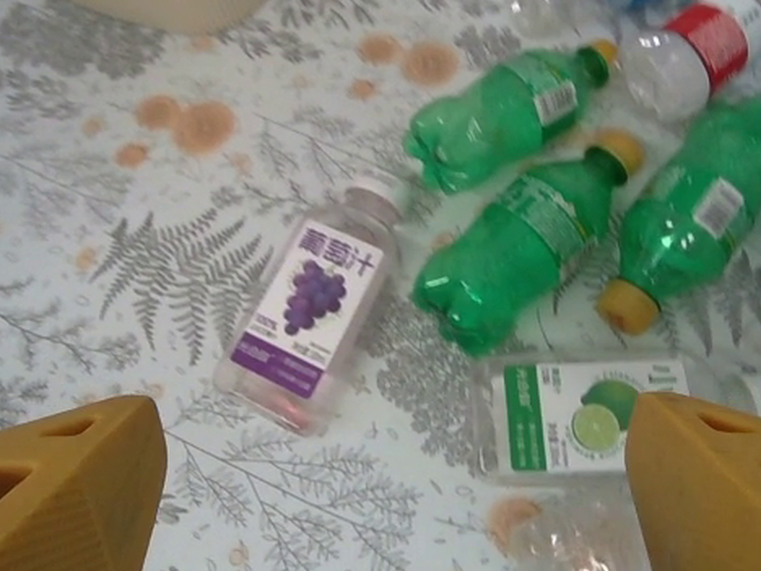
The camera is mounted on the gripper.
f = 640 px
1. Hooking the lime-label bottle seen at (586, 415) and towing it leftward across the picture would take it which way, toward the centre or away from the centre?
toward the centre
2. After mirroring the image top-to-bottom, which would appear higher, the lime-label bottle seen at (586, 415) or the grape-label bottle seen at (308, 322)?
the lime-label bottle
3. Facing the camera, which way do I nudge the lime-label bottle seen at (586, 415) so it gets nearer the grape-label bottle seen at (308, 322), my left or right?
right
